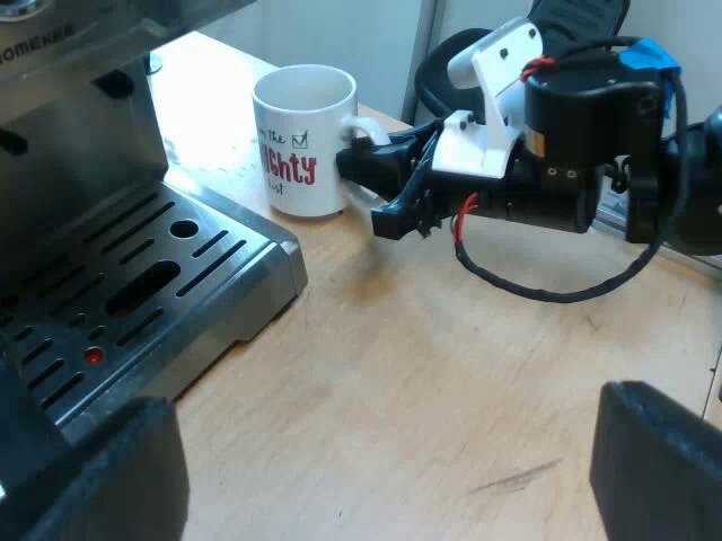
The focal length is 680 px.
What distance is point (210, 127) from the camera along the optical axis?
0.653 metres

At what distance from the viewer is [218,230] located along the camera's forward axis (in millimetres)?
470

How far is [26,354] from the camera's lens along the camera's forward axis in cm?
38.2

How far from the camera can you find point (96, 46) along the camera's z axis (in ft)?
0.893

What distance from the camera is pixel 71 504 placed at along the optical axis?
0.268ft

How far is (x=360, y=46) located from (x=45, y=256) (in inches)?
49.79

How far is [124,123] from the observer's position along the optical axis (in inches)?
17.97

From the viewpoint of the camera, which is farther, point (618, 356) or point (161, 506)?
point (618, 356)

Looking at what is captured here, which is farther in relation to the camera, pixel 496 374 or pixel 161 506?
pixel 496 374

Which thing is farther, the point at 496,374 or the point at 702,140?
the point at 496,374

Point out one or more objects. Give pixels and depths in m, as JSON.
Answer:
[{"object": "mug", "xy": [302, 142], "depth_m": 0.504}, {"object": "tray", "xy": [241, 269], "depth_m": 0.447}, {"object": "table", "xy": [429, 372], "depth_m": 0.480}]

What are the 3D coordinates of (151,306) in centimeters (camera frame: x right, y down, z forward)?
(-13.3, 1.1, 41.8)

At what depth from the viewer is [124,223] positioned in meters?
0.464

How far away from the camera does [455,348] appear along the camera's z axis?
499 mm

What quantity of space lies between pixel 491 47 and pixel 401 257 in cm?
19.6

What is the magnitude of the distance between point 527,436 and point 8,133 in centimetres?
34.6

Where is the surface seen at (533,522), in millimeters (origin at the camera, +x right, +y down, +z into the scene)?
(97, 140, 411)

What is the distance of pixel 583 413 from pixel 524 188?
16.6 centimetres
